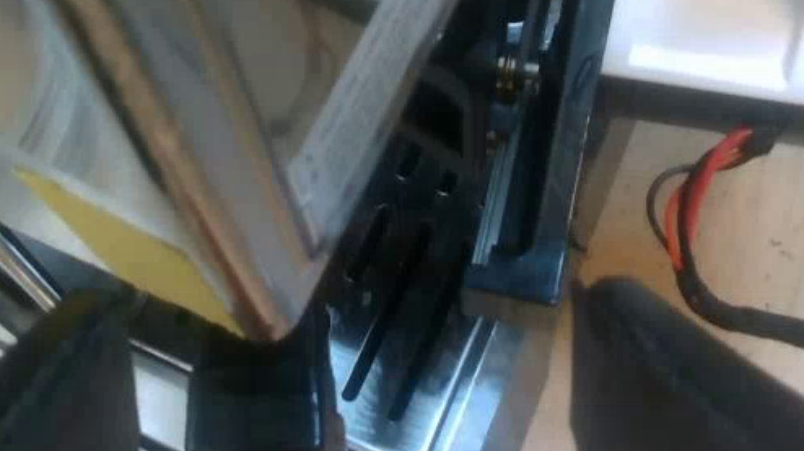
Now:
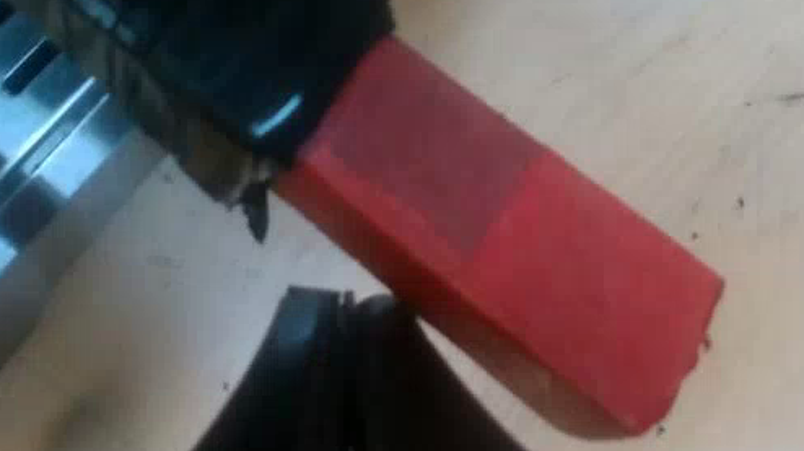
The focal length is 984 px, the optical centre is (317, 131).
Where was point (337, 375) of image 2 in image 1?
on the gripper
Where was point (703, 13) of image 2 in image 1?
out of view
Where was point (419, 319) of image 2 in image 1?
on the gripper
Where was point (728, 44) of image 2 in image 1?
out of view
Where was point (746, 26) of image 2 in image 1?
out of view
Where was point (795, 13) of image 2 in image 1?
out of view
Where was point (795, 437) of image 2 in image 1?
out of view
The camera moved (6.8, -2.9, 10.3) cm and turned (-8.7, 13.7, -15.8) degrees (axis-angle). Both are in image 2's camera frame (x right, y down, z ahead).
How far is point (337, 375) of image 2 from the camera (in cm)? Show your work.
Same point in image 1: it moves with the camera, so can't triangulate
Depth by eye: about 9.9 cm
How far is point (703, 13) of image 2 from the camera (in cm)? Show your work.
Same point in image 1: out of view, so can't triangulate
Depth by eye: about 36.4 cm
